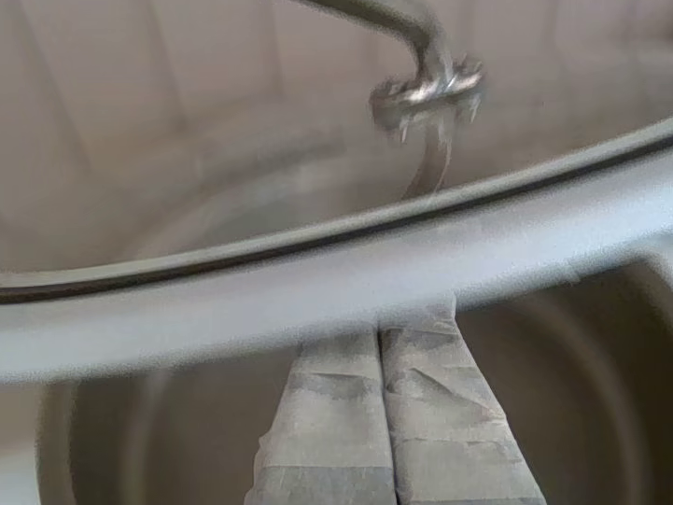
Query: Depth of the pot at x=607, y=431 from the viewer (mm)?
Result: 331 millimetres
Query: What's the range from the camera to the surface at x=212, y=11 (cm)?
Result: 40.2 centimetres
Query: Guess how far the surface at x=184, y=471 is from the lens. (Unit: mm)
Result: 342 millimetres
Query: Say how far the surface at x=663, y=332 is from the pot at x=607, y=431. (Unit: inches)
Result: 2.5 inches
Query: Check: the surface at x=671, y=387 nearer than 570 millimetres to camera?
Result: Yes
